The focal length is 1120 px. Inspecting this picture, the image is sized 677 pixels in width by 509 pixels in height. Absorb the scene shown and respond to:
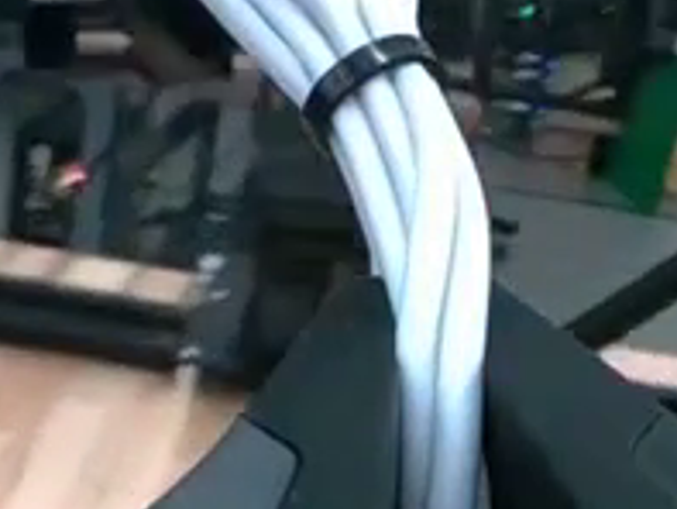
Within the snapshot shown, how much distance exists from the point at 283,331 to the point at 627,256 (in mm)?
3514

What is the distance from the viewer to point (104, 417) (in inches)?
26.00

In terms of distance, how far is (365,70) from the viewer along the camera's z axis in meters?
0.11

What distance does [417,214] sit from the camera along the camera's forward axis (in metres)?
0.10

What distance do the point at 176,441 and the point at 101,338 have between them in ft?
0.37

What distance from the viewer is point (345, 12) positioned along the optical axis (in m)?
0.11

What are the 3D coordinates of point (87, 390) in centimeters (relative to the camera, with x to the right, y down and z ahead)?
(-15.3, 8.1, 68.5)

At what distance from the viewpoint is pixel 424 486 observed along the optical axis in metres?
0.09

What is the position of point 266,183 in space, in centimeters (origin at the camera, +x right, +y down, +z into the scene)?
(-4.4, -4.4, 67.4)

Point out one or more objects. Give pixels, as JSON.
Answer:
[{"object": "black tie", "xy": [369, 70]}]

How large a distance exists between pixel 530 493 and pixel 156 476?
554 millimetres

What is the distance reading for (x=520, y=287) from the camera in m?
3.53

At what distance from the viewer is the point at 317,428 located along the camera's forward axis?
7.5cm

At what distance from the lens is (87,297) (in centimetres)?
78.4
